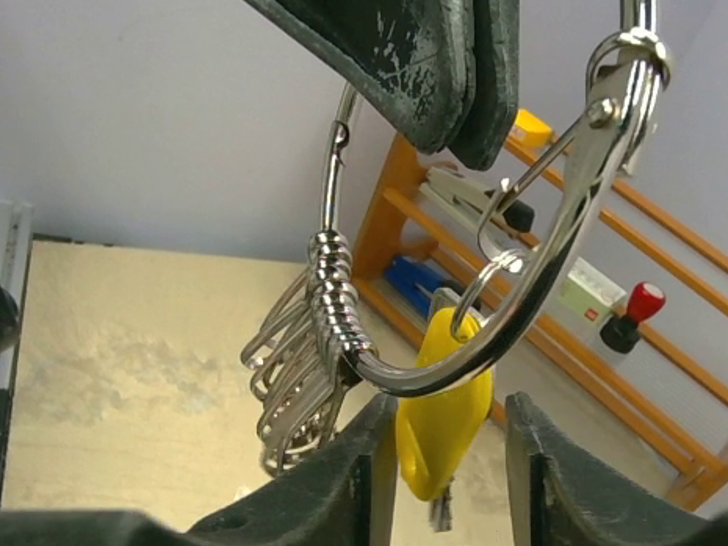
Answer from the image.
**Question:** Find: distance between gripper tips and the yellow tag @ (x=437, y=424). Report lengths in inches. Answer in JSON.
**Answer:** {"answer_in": 0.6}

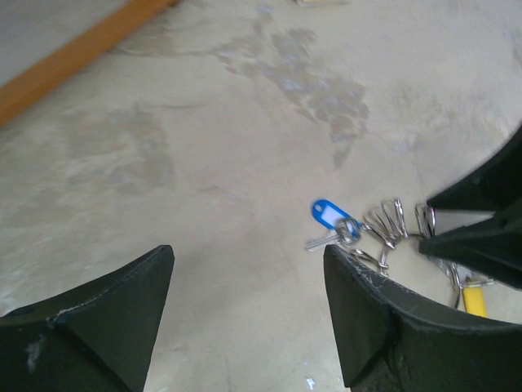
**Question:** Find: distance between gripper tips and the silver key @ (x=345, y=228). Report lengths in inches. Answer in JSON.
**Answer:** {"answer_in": 6.0}

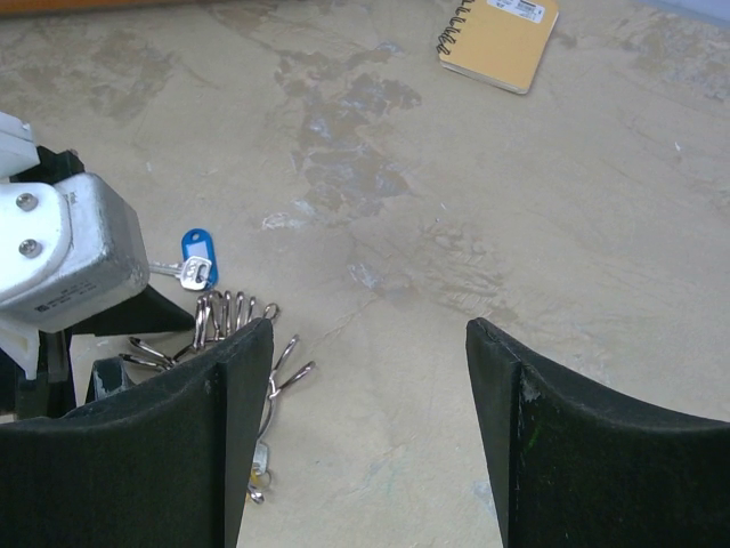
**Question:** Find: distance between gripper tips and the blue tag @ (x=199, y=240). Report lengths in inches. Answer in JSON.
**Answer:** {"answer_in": 9.1}

